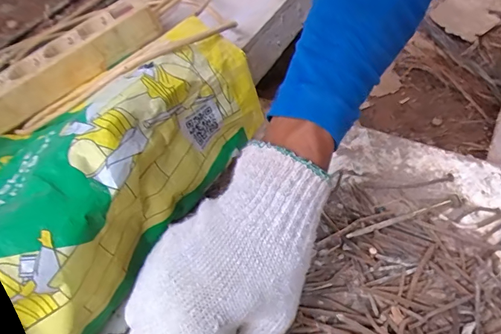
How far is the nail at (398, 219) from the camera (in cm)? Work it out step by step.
Edge pixels: (345, 237), (452, 201)
True span ≈ 9.1 cm
Apparent span = √((452 − 345)² + (237 − 201)²) = 113 px
Focal length ≈ 400 px
Depth = focal length × true span ÷ apparent span = 400 × 9.1 ÷ 113 = 32.2 cm
